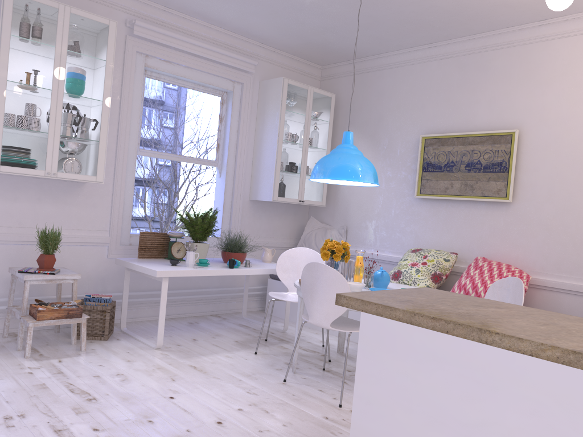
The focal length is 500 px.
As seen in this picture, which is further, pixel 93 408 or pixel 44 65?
pixel 44 65

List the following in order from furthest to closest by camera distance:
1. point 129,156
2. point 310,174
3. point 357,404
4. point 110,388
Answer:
point 310,174 → point 129,156 → point 110,388 → point 357,404

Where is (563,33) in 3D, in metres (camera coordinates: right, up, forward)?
(2.24, 1.53, 4.16)

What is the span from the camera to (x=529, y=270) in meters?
4.27

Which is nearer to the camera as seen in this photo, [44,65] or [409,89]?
[44,65]

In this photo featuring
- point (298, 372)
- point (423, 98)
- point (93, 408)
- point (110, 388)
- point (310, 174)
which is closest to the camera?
point (93, 408)

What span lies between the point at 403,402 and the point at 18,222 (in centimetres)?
348

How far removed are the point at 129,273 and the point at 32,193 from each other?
1011 mm

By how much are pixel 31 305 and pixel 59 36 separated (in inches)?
78.0

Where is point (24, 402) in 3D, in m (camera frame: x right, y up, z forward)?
(-1.43, -0.99, 2.71)

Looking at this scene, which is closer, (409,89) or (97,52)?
(97,52)

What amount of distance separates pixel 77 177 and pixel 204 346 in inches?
65.6

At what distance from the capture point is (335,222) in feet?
19.4

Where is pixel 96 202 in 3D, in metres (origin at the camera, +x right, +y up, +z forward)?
(-1.71, 0.14, 4.44)

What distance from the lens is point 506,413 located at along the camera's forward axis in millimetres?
1481

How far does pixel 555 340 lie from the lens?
1.47 meters

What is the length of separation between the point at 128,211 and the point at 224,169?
1.18m

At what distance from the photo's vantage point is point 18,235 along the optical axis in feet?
13.2

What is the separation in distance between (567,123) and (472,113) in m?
0.85

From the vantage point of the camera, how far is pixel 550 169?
165 inches

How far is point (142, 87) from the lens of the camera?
15.4ft

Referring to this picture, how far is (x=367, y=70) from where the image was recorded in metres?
5.67

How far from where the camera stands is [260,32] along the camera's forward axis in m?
5.13
